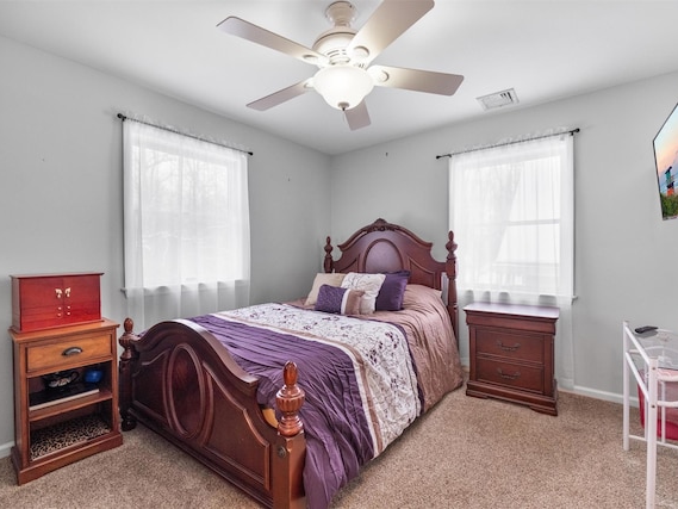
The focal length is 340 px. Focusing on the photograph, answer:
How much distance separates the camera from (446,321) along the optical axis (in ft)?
10.2

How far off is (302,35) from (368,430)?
2.33 metres

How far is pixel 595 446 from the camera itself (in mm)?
2077

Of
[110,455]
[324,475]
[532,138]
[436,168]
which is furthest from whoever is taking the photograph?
[436,168]

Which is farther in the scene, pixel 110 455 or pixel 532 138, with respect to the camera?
pixel 532 138

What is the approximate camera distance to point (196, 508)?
167cm

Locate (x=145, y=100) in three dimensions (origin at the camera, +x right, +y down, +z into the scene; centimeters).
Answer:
(-156, -125, 281)

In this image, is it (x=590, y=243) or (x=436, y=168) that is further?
(x=436, y=168)

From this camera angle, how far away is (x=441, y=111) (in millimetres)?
3207

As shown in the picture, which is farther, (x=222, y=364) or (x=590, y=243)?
(x=590, y=243)

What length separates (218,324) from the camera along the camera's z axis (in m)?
2.53

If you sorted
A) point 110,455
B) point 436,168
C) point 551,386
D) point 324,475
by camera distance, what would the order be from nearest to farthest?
point 324,475 < point 110,455 < point 551,386 < point 436,168

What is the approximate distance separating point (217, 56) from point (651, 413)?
9.90 feet

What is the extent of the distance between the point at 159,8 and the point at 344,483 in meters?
2.64

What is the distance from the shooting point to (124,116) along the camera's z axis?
8.66ft

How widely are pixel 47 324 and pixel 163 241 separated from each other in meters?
0.97

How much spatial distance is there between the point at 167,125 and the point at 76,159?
720mm

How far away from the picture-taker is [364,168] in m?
4.25

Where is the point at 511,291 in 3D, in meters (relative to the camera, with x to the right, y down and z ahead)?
(1.62, 0.35, 3.13)

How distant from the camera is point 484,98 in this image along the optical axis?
2.92 metres

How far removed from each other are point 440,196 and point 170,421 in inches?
122

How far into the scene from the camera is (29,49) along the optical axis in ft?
7.45

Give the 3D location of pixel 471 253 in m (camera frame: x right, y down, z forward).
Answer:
(1.33, -0.01, 3.35)
